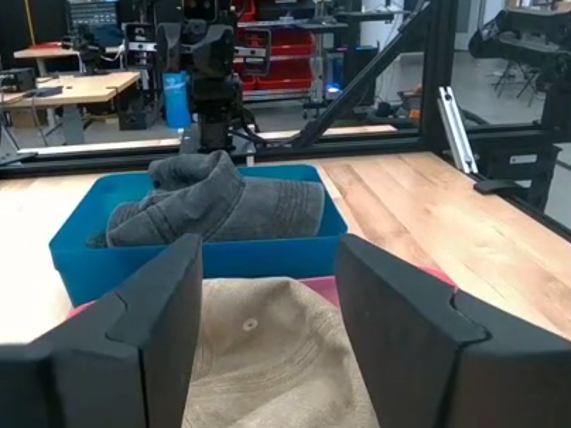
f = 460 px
**gripper has to go right for the beige cloth hat at pixel (274,372)? Yes or no?**
yes

**What's the remaining forward stroke to the beige cloth hat at pixel (274,372)? Round it.**
11 centimetres

